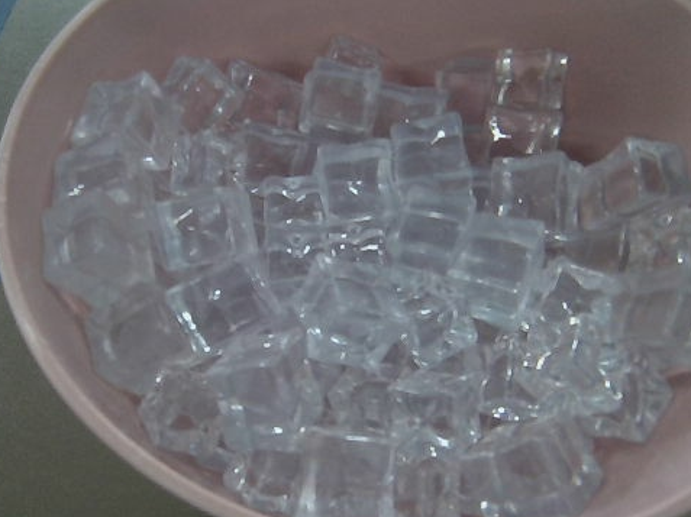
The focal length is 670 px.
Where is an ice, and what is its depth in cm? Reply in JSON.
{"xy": [344, 498], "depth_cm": 15.9}
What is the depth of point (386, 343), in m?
0.18
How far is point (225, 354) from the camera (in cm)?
17.7
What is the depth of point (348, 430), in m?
0.17
